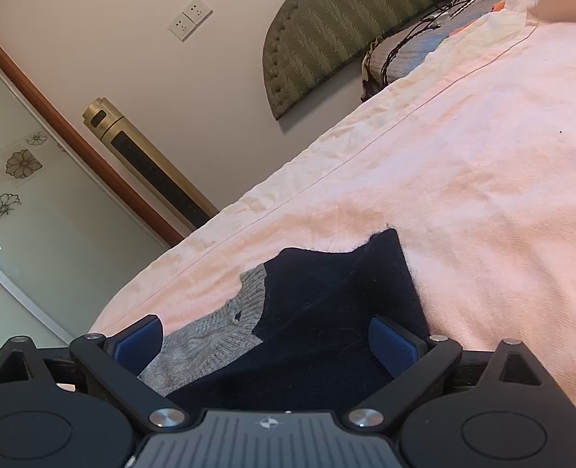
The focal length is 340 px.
camera-to-pixel (271, 22) distance (cm) ... 105
pixel (423, 50) depth value (cm) ... 57
depth reading for pixel (31, 164) (cm) ... 108
Euclidean distance pixel (423, 50) to pixel (535, 205) (cm) ... 59
measured depth of pixel (187, 316) (cm) ... 32
measured depth of pixel (142, 23) (cm) ... 107
